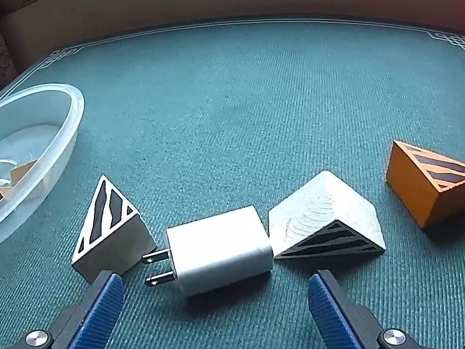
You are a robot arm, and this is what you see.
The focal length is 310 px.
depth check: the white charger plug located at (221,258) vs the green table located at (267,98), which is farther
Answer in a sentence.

For the white charger plug located at (221,258) versus the green table located at (267,98), the deeper object is the green table.

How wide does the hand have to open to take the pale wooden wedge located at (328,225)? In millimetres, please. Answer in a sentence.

The real-world width of the pale wooden wedge located at (328,225) is close to 40 mm.

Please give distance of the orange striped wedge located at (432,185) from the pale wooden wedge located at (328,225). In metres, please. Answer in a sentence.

The distance separating the orange striped wedge located at (432,185) and the pale wooden wedge located at (328,225) is roughly 0.057 m.

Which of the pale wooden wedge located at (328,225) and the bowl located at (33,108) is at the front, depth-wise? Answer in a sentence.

The pale wooden wedge located at (328,225) and the bowl located at (33,108) differ in depth, and the closer of them is the pale wooden wedge.

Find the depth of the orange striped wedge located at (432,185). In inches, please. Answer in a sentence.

In this image, the depth of the orange striped wedge located at (432,185) is roughly 4.7 in.

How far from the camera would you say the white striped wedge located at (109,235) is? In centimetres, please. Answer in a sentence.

Seen from the camera, the white striped wedge located at (109,235) lies at a depth of 13.4 cm.

